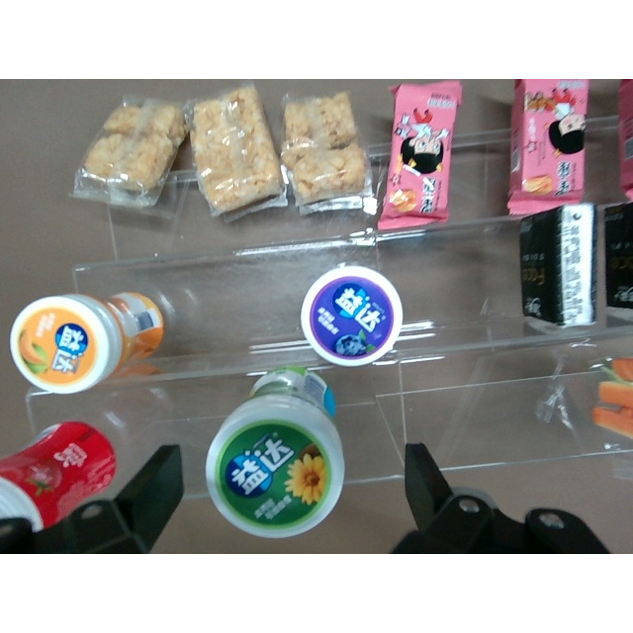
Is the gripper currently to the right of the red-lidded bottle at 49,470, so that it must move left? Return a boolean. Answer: true
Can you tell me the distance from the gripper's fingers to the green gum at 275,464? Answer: 0.4 inches
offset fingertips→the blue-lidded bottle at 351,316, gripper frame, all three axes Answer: 1.0 inches right; 1.8 inches up; 2.2 inches forward
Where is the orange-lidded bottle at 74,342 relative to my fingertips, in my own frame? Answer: 5.0 inches left; 1.3 inches up; 2.2 inches forward
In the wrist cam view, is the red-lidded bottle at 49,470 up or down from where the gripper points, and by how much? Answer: 1.1 inches down
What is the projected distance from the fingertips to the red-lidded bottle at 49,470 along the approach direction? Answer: 1.2 inches
